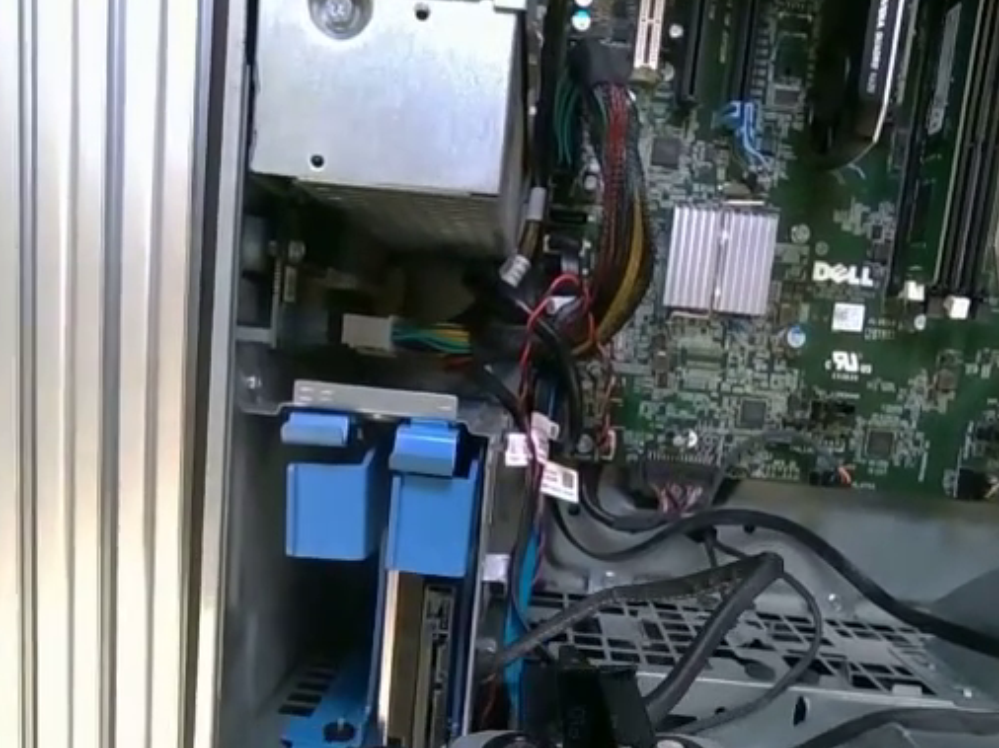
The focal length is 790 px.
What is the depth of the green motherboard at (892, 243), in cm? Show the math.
Actual span ≈ 18.3 cm
Endpoints: (874, 487), (908, 28)
Span in pixels = √((908 − 874)² + (487 − 28)²) = 460 px
Distance from the camera = focal length × actual span / span in pixels = 790 × 18.3 / 460 = 31.4 cm
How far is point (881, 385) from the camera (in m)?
0.341
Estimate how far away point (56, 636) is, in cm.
37.2
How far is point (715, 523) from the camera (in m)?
0.347
